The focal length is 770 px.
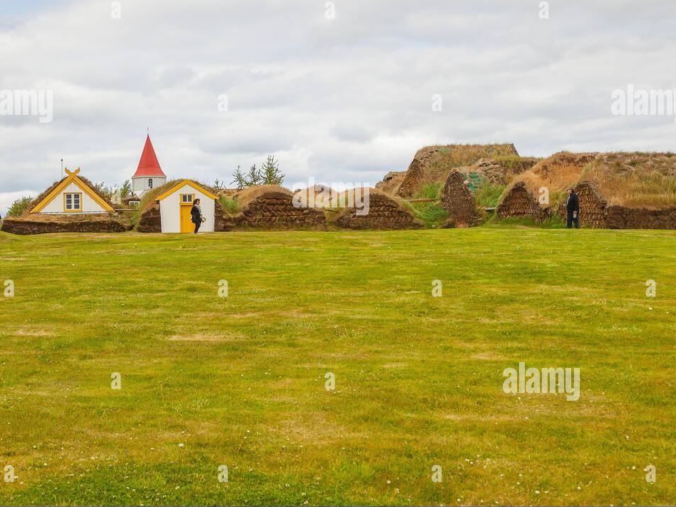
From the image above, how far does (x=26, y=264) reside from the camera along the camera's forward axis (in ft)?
78.0

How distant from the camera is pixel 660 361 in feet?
39.8

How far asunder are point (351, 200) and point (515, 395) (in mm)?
39353

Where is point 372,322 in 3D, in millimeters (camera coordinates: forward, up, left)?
(15135, -1355, -679)

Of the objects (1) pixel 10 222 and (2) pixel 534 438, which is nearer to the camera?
(2) pixel 534 438

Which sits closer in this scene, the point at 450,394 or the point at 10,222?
the point at 450,394

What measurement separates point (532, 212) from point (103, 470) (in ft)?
134

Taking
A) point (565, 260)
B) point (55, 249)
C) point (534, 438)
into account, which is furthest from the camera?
point (55, 249)

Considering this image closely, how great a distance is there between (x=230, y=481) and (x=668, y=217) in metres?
37.5

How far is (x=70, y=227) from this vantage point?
5103 centimetres

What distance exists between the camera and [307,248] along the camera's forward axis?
27796 millimetres

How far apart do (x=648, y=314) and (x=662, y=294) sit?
7.54ft

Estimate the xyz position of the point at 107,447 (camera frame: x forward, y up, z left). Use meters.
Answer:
(8.86, -2.22, 2.65)

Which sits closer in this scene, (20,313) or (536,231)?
(20,313)

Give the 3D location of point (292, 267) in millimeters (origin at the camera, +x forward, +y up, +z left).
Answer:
(22699, -398, 1359)

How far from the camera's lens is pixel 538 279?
19.5 m

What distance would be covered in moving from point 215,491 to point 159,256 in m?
18.4

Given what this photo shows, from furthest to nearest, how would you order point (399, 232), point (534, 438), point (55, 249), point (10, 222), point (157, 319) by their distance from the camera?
point (10, 222) > point (399, 232) > point (55, 249) > point (157, 319) > point (534, 438)

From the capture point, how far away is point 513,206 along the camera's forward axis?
47.6 meters

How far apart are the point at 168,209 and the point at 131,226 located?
3.01m

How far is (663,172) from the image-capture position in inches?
1701

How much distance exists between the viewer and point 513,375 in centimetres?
1146

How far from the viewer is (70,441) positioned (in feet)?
29.8
